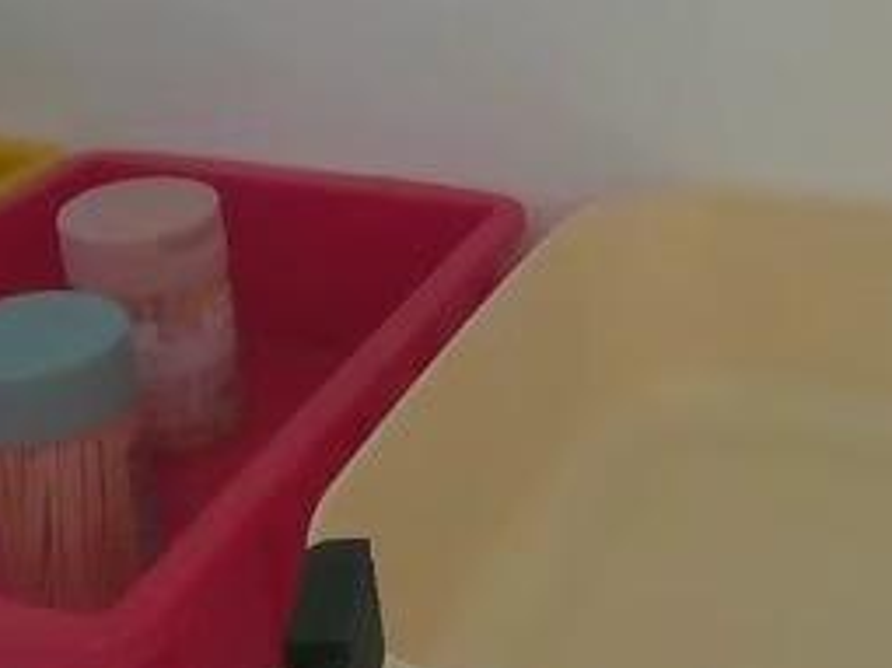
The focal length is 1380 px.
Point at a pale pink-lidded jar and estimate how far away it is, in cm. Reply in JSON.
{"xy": [141, 239], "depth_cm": 41.1}
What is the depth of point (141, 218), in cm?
42.2
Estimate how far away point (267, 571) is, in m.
0.32
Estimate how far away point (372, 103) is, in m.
0.48
